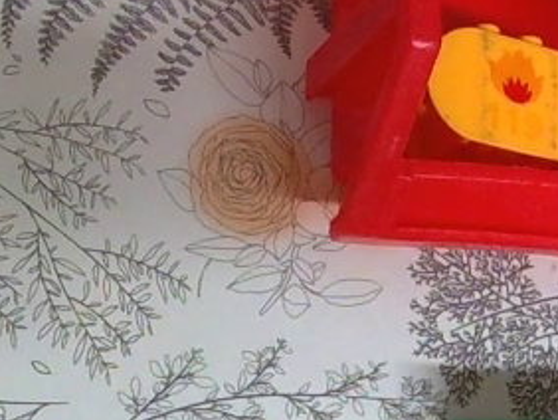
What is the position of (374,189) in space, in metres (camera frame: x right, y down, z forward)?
(0.026, -0.006, 0.211)

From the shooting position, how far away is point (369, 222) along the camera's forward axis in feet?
0.719

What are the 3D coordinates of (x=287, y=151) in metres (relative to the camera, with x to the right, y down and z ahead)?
(0.003, -0.020, 0.254)

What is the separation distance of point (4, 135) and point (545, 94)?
0.169m

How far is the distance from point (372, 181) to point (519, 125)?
0.204 ft

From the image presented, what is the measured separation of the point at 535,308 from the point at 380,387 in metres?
0.063

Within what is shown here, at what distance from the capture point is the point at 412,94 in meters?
0.193

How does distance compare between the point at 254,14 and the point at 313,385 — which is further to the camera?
the point at 254,14

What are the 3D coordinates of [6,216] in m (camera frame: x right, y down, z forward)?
(-0.079, 0.002, 0.222)

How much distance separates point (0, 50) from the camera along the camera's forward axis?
0.231m

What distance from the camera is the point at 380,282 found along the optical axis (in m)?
0.254

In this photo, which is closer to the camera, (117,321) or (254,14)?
(117,321)

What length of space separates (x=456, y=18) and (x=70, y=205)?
0.154 metres

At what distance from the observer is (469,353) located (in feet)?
0.849

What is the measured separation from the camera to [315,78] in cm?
24.9

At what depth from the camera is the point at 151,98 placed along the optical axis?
24.3 centimetres

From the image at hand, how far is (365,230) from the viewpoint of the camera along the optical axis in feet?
0.727

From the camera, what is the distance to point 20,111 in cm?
22.9

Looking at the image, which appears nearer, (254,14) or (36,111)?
(36,111)
